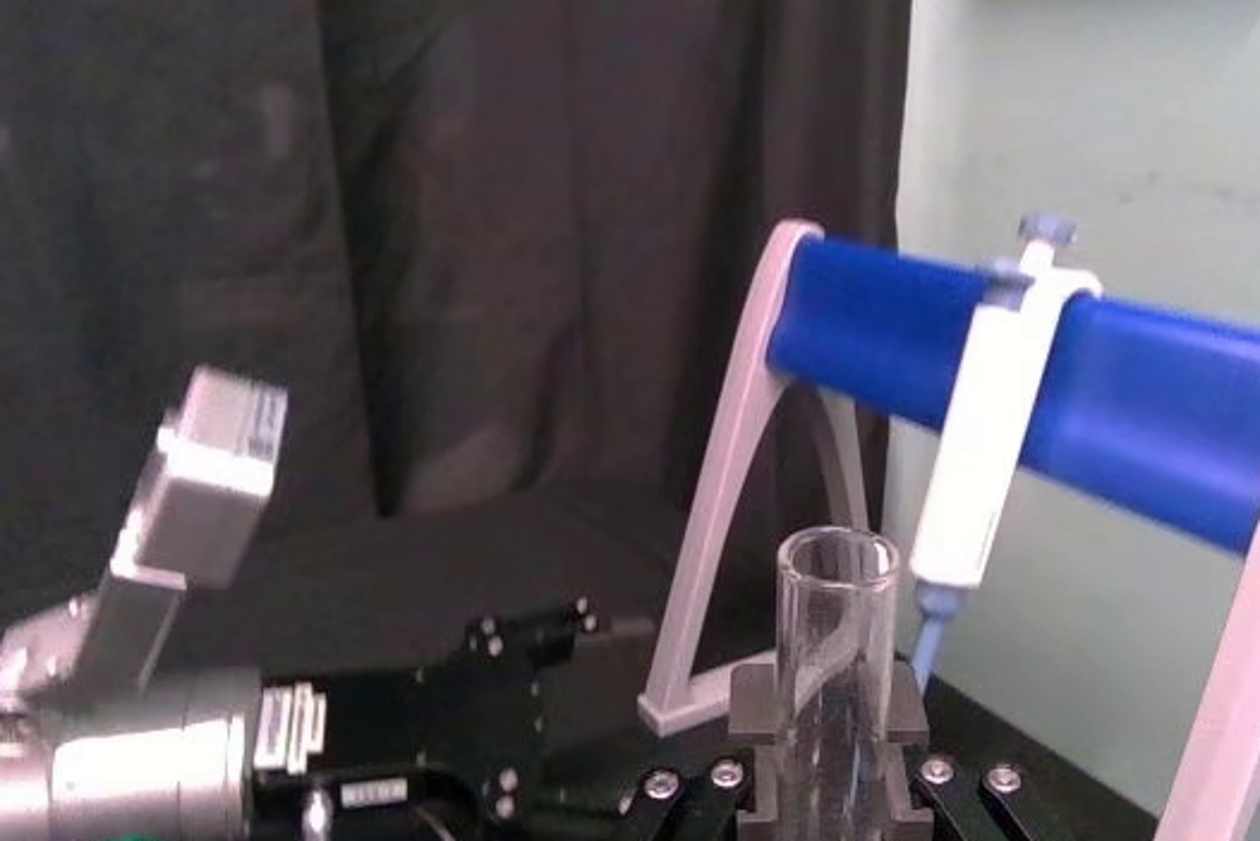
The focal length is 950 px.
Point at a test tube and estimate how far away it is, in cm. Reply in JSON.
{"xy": [844, 698], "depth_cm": 14.3}
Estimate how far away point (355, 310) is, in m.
0.705
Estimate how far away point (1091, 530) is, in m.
0.850
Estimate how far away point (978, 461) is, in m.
0.347
